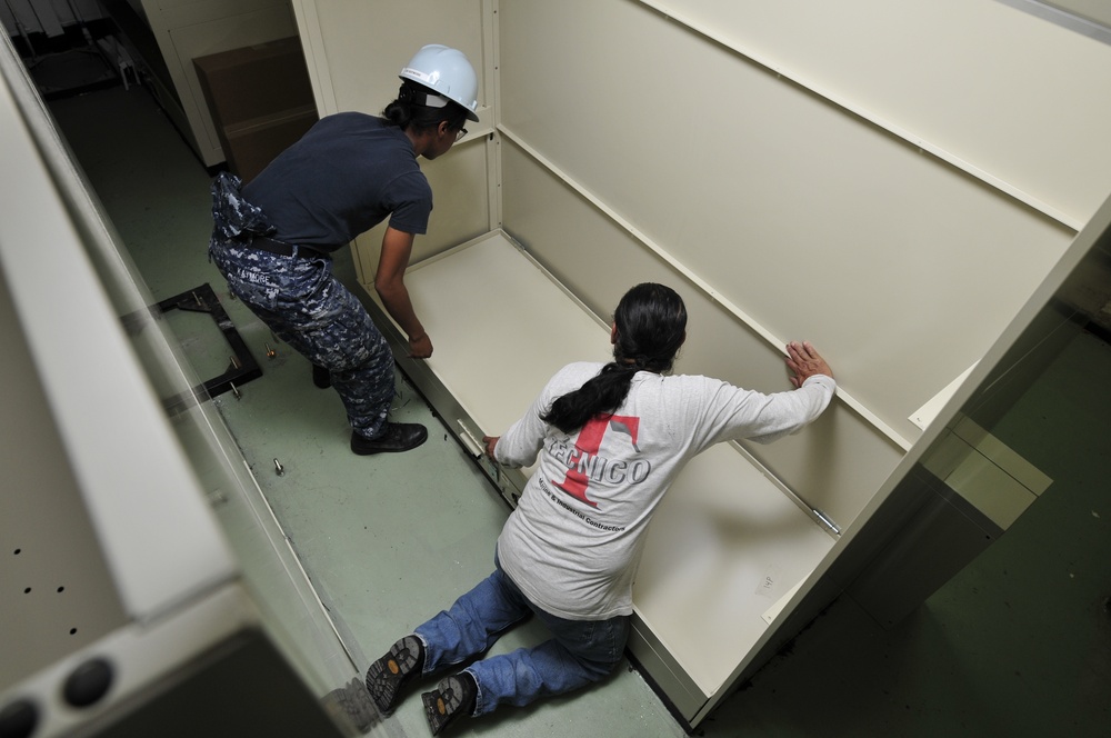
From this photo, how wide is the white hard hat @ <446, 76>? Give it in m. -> 0.23 m
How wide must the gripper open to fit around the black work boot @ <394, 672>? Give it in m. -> 0.11 m
